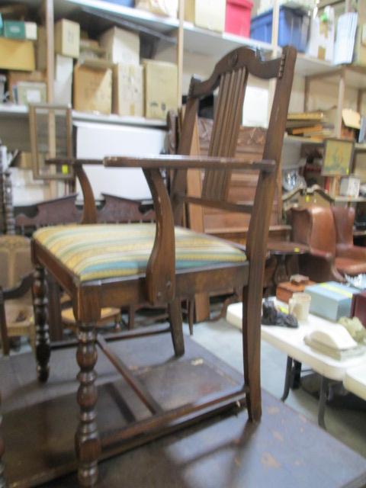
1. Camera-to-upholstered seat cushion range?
4.2 feet.
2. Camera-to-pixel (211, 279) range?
4.3 feet.
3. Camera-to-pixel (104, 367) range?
5.5 feet.
